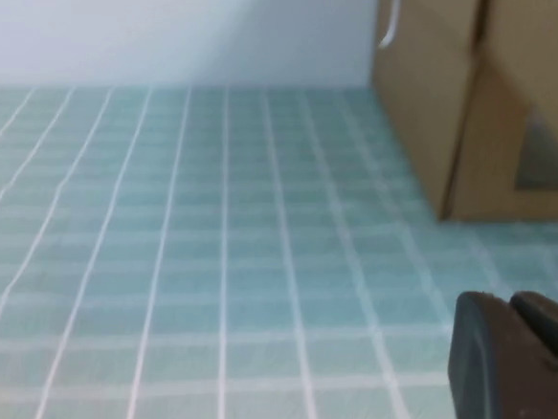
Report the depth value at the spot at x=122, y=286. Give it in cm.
Its depth is about 34.8 centimetres.

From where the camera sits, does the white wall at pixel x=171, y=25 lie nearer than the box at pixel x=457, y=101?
no

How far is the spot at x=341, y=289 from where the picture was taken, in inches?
I'd say 13.4 inches.

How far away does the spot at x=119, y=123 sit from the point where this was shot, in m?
Its depth is about 0.566 metres.

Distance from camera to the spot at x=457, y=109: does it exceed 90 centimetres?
no

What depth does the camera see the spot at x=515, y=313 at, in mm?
The spot at x=515, y=313 sits about 105 millimetres away.

